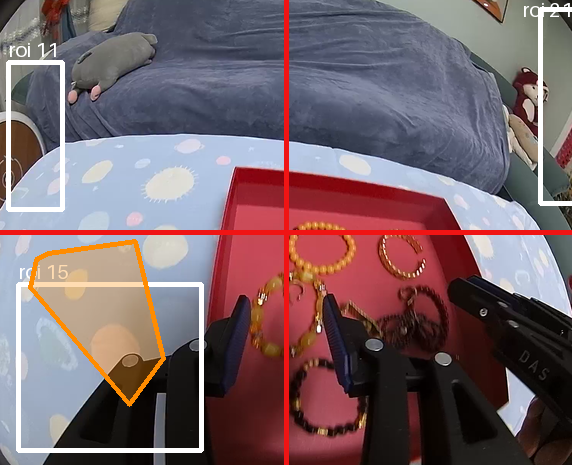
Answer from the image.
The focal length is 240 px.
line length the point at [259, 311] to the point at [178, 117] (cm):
69
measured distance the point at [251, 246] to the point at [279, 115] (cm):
57
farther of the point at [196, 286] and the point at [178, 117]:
point at [178, 117]
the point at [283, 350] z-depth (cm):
16
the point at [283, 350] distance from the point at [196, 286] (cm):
9
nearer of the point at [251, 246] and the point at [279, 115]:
point at [251, 246]
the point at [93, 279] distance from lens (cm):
16
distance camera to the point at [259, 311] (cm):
17
